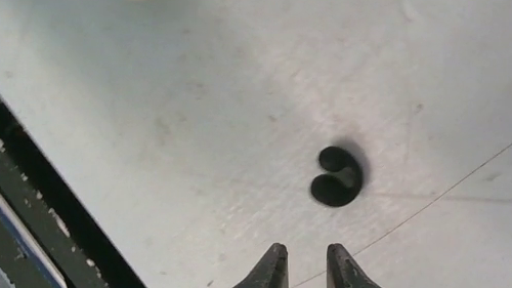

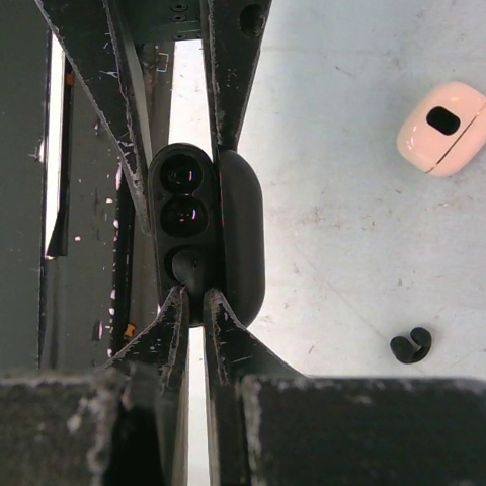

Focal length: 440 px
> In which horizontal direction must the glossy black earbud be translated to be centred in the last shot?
Left
